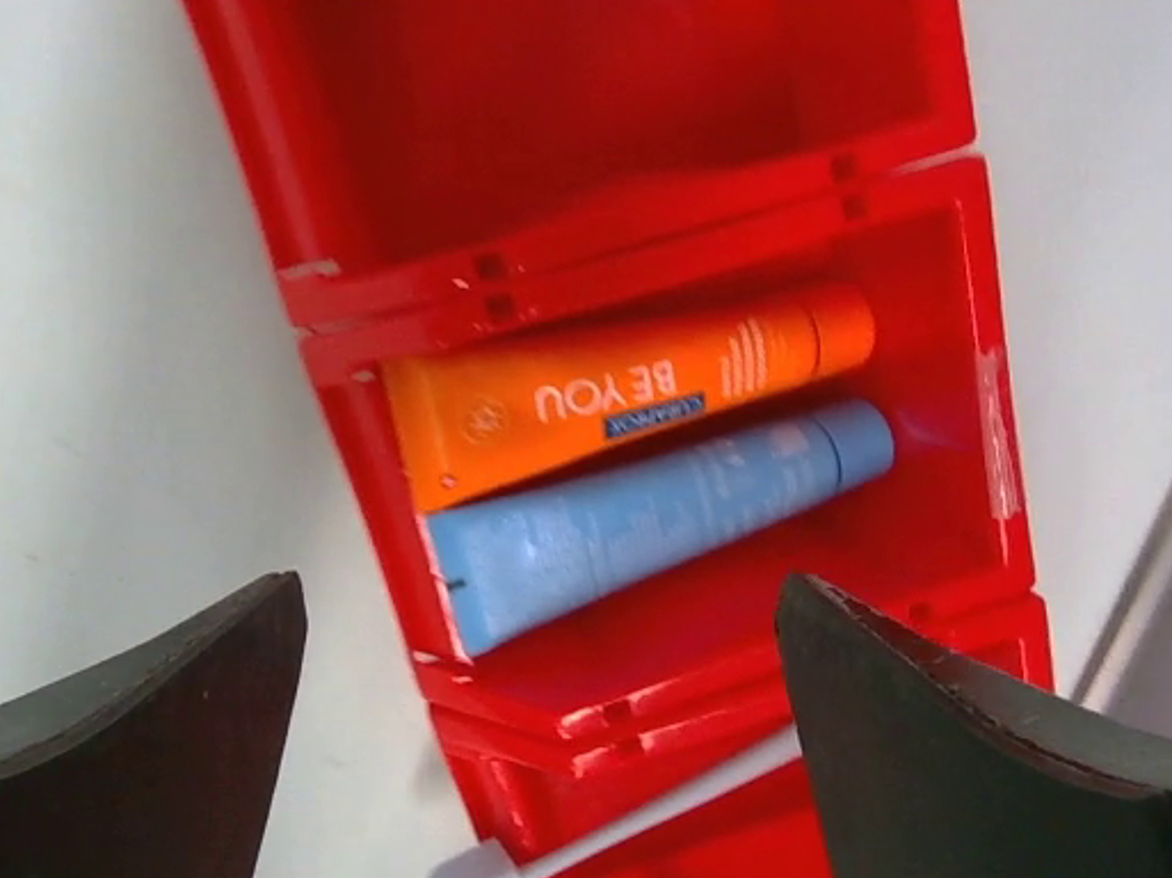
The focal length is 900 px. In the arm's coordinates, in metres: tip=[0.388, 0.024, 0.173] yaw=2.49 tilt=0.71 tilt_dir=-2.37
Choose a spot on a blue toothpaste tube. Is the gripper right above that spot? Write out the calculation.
Blue toothpaste tube: at (649, 517)
Where the gripper would land: (494, 476)
Offset right in the picture ≈ 0.047 m
Offset up in the picture ≈ -0.015 m
Picture right, in the arm's axes = (cos(yaw), sin(yaw)) = (cos(2.49), sin(2.49)) = (-0.795, 0.606)
Picture up, in the arm's axes = (-sin(yaw), cos(yaw)) = (-0.606, -0.795)
Move = offset right · picture right + offset up · picture up = 0.047 · (-0.795, 0.606) + (-0.015) · (-0.606, -0.795) = (-0.028, 0.040) m
Target = tip + move = (0.388, 0.024) + (-0.028, 0.040) = (0.360, 0.064) m
Length of the move = √((-0.028)² + 0.040²) = 0.049 m
Lined up (within 0.02 m)? 0.049 ≥ 0.02, so no
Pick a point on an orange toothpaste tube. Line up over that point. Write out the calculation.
Orange toothpaste tube: at (615, 398)
Where the gripper would land: (494, 476)
Offset right in the picture ≈ 0.035 m
Offset up in the picture ≈ 0.022 m
Picture right, in the arm's axes = (cos(yaw), sin(yaw)) = (cos(2.49), sin(2.49)) = (-0.795, 0.606)
Picture up, in the arm's axes = (-sin(yaw), cos(yaw)) = (-0.606, -0.795)
Move = offset right · picture right + offset up · picture up = 0.035 · (-0.795, 0.606) + 0.022 · (-0.606, -0.795) = (-0.041, 0.004) m
Target = tip + move = (0.388, 0.024) + (-0.041, 0.004) = (0.347, 0.028) m
Length of the move = √((-0.041)² + 0.004²) = 0.041 m
Lined up before the move (within 0.02 m)? 0.041 ≥ 0.02, so no
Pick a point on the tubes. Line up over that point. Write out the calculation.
Tubes: at (535, 602)
Where the gripper would land: (494, 476)
Offset right in the picture ≈ 0.012 m
Offset up in the picture ≈ -0.039 m
Picture right, in the arm's axes = (cos(yaw), sin(yaw)) = (cos(2.49), sin(2.49)) = (-0.795, 0.606)
Picture up, in the arm's axes = (-sin(yaw), cos(yaw)) = (-0.606, -0.795)
Move = offset right · picture right + offset up · picture up = 0.012 · (-0.795, 0.606) + (-0.039) · (-0.606, -0.795) = (0.014, 0.038) m
Target = tip + move = (0.388, 0.024) + (0.014, 0.038) = (0.402, 0.062) m
Length of the move = √(0.014² + 0.038²) = 0.040 m
Lined up before the move (within 0.02 m)? 0.040 ≥ 0.02, so no
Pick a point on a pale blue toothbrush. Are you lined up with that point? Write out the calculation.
Pale blue toothbrush: at (604, 837)
Where the gripper would land: (494, 476)
Offset right in the picture ≈ 0.034 m
Offset up in the picture ≈ -0.121 m
Picture right, in the arm's axes = (cos(yaw), sin(yaw)) = (cos(2.49), sin(2.49)) = (-0.795, 0.606)
Picture up, in the arm's axes = (-sin(yaw), cos(yaw)) = (-0.606, -0.795)
Move = offset right · picture right + offset up · picture up = 0.034 · (-0.795, 0.606) + (-0.121) · (-0.606, -0.795) = (0.046, 0.117) m
Target = tip + move = (0.388, 0.024) + (0.046, 0.117) = (0.434, 0.141) m
Length of the move = √(0.046² + 0.117²) = 0.126 m
Lined up (within 0.02 m)? 0.126 ≥ 0.02, so no
